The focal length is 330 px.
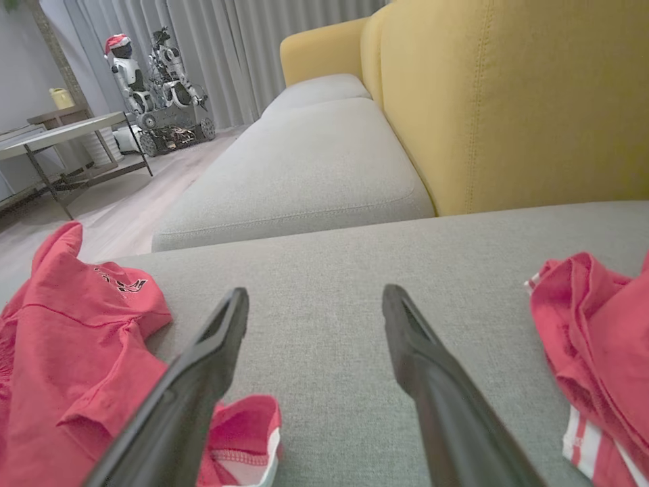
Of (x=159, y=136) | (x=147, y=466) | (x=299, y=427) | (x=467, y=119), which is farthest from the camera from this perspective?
(x=159, y=136)

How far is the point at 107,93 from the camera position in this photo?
360.6cm

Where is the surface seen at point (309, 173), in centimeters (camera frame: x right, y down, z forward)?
(-3.1, -14.1, 68.9)

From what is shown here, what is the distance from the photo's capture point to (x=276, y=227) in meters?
0.605

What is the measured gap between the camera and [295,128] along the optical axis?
3.536 ft

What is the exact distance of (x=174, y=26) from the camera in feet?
10.913

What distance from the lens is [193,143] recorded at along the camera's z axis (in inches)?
127.13

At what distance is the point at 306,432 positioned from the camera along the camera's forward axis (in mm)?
198

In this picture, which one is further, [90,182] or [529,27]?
[90,182]

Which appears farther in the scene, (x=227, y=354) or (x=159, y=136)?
(x=159, y=136)

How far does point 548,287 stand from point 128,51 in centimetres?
406.9

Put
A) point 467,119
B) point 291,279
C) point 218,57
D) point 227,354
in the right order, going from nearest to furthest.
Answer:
point 227,354, point 291,279, point 467,119, point 218,57

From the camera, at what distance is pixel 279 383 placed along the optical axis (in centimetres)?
23.0

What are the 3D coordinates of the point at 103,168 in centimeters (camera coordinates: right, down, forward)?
(-202.8, -69.1, 299.1)

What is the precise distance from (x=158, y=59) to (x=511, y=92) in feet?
11.612

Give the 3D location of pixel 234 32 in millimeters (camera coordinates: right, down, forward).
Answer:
(-880, -2065, 3351)

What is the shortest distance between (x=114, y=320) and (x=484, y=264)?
0.325m

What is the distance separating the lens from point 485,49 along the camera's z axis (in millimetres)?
438

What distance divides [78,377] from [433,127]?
61.4 cm

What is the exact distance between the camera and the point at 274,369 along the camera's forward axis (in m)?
0.242

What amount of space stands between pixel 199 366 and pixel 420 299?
23.8 centimetres

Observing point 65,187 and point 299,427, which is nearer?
point 299,427

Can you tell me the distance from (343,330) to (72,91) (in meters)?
3.677
